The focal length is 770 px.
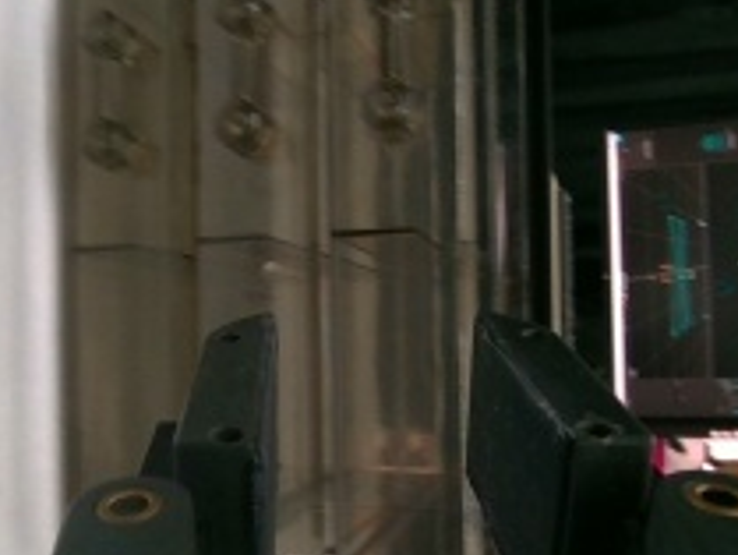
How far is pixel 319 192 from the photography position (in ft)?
0.56

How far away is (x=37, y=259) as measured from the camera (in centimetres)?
17.5

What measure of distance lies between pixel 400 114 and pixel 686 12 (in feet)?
5.89

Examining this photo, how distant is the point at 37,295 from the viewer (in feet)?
0.57

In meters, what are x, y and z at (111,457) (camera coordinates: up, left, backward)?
(-0.043, 0.061, -0.175)

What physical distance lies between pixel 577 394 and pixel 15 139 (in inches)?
5.62

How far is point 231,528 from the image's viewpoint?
0.07 meters

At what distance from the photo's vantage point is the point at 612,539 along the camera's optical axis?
0.242 ft

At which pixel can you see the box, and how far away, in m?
[270,217], 0.171 m

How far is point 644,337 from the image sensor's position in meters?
1.50

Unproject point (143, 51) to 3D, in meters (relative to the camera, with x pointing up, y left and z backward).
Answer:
(0.053, 0.053, -0.178)

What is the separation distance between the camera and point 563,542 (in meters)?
0.07

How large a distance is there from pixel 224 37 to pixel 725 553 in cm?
14.8

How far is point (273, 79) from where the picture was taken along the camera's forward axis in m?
0.17

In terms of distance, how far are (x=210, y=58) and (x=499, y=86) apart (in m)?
0.06
